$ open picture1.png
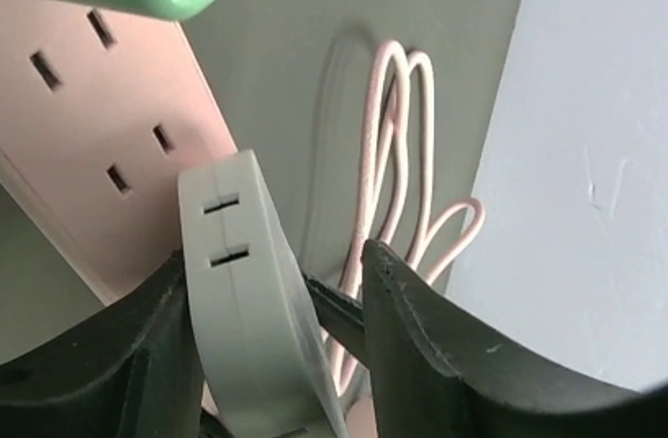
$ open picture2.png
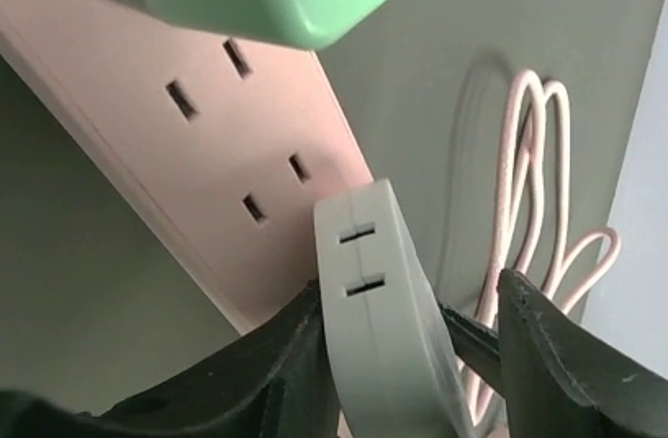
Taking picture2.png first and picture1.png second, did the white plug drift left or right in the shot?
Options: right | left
left
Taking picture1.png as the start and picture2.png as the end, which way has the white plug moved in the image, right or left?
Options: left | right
right
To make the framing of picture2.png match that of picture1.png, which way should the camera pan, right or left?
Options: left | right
right
